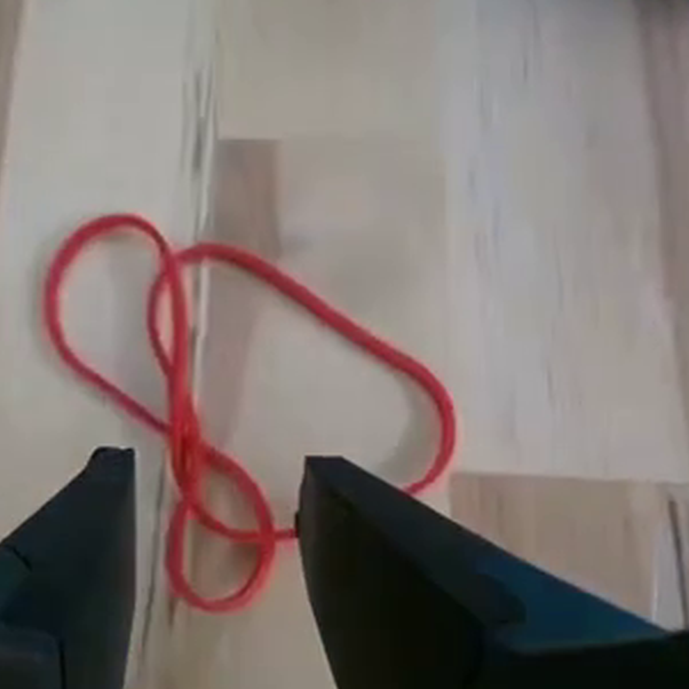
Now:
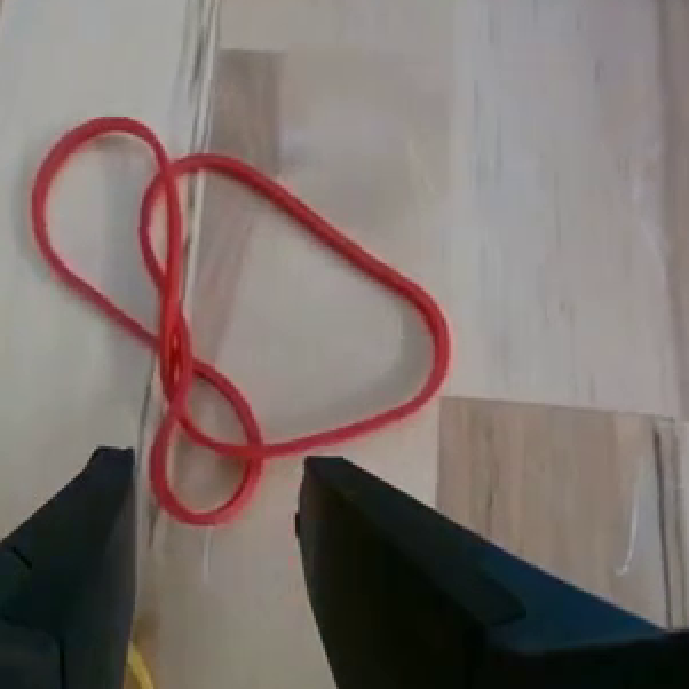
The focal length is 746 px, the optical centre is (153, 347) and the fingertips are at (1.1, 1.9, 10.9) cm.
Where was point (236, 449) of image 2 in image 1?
[249, 535]
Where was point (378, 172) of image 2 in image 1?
[378, 253]
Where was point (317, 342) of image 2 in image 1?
[324, 424]
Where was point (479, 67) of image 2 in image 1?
[472, 144]
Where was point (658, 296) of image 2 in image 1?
[665, 364]
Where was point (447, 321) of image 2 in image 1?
[452, 398]
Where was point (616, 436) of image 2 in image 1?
[630, 504]
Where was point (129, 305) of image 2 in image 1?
[141, 395]
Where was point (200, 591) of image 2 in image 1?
[217, 671]
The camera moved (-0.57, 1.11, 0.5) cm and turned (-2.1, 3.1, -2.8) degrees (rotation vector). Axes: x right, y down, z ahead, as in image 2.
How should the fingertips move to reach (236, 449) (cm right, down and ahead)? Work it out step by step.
Match in image 1: (249, 535)
Lens distortion: small
Corrected for the turn = (249, 535) rotated by (2.1, -3.1, 2.8) degrees = (199, 509)
Shift in y = 509 - 449 = 60 px
Pixels from centre = 509 - 347 = 162 px
Depth = (focal length × move down - pixels from centre × move ahead) / shift = (746 × 1.11 - 162 × 0.5) / 60 = (828.06 - 81) / 60 = 747.06 / 60 = 12.5 cm
Right of the camera = (x - centre x) × depth / focal length = (236 - 153) × 12.5 / 746 = 1.4 cm
Down from the camera = (y - centre y) × depth / focal length = (449 - 347) × 12.5 / 746 = 1.7 cm
From the fingertips = (right, down, depth) - fingertips = (1.4, 1.7, 12.5) - (1.1, 1.9, 10.9) = (0.3, -0.2, 1.6) cm
If I closed now, would that point be between the fingertips? maybe
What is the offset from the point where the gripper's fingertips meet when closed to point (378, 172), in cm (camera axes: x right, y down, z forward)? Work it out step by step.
Match in image 1: (378, 253)
Lens distortion: small
Corrected for the turn = (378, 253) rotated by (2.1, -3.1, 2.8) degrees = (341, 237)
Shift in y = 237 - 172 = 65 px
Pixels from centre = 237 - 347 = -110 px
Depth = (focal length × move down - pixels from centre × move ahead) / shift = (746 × 1.11 - (-110) × 0.5) / 65 = (828.06 - (-55)) / 65 = 883.06 / 65 = 13.6 cm
Right of the camera = (x - centre x) × depth / focal length = (378 - 153) × 13.6 / 746 = 4.1 cm
Down from the camera = (y - centre y) × depth / focal length = (172 - 347) × 13.6 / 746 = -3.2 cm
From the fingertips = (right, down, depth) - fingertips = (4.1, -3.2, 13.6) - (1.1, 1.9, 10.9) = (3.0, -5.1, 2.7) cm
If I closed now, would that point be between the fingertips? no
